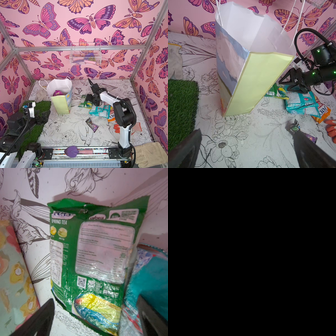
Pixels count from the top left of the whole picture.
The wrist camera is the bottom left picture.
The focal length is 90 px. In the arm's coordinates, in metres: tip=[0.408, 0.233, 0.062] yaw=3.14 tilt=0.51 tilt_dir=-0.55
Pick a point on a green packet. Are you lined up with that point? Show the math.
Green packet: pixel (94, 257)
Going straight down, the gripper lands at: (100, 294)
Offset right in the picture: about -0.009 m
Offset up in the picture: about 0.038 m
Picture right, in the arm's axes = (cos(yaw), sin(yaw)) = (cos(3.14), sin(3.14)) = (-1.000, 0.002)
Picture up, in the arm's axes = (-sin(yaw), cos(yaw)) = (-0.002, -1.000)
Move = offset right * picture right + offset up * picture up = -0.009 * (-1.000, 0.002) + 0.038 * (-0.002, -1.000) = (0.009, -0.038) m
Goal = tip + move = (0.408, 0.233) + (0.009, -0.038) = (0.417, 0.195) m
Length of the move = sqrt(0.009^2 + (-0.038)^2) = 0.039 m
Lined up (within 0.02 m)? 0.039 >= 0.02, so no
